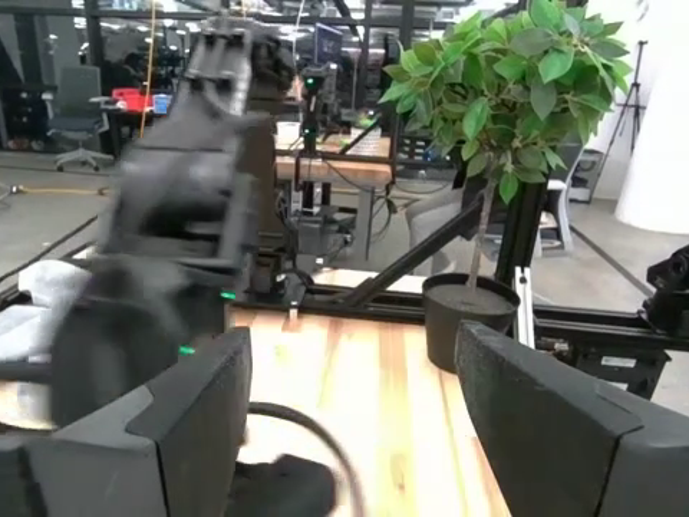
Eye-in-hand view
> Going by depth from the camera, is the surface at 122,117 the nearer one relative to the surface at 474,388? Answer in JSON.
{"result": false}
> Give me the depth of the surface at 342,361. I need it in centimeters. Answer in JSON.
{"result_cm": 62}
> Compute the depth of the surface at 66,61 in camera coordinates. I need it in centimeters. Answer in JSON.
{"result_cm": 466}
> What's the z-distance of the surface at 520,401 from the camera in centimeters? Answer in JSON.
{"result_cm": 8}
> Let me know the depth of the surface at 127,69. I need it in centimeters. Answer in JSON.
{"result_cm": 469}
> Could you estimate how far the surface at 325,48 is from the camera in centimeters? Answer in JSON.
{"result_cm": 324}
